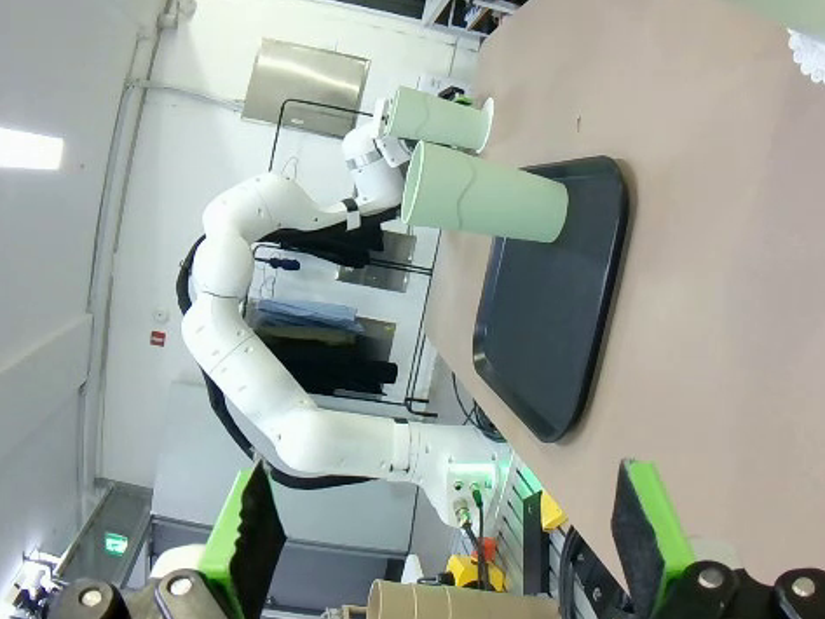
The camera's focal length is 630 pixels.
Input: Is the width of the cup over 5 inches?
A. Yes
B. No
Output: B. No
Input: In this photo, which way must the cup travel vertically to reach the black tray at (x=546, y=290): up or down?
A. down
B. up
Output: A. down
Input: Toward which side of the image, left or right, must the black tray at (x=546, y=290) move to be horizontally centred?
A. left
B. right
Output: A. left
